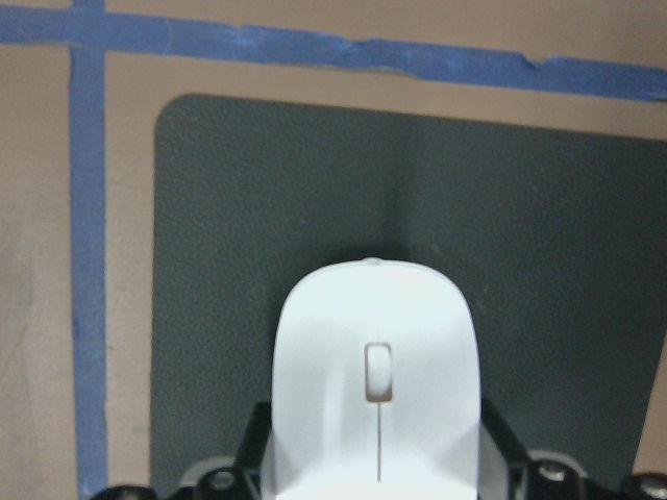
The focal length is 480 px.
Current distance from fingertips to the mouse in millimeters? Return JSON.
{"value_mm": 34}
